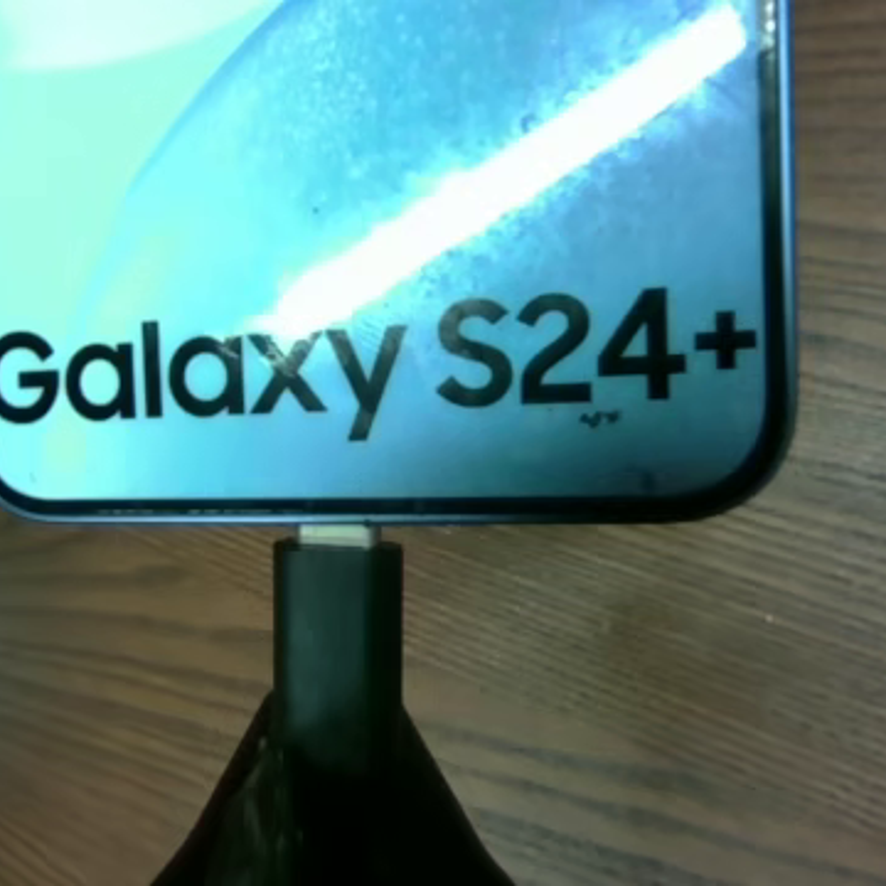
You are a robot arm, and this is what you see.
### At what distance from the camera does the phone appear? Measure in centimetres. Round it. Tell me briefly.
Estimated at 7cm.

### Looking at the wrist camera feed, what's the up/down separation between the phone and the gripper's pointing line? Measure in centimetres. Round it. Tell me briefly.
6cm up.

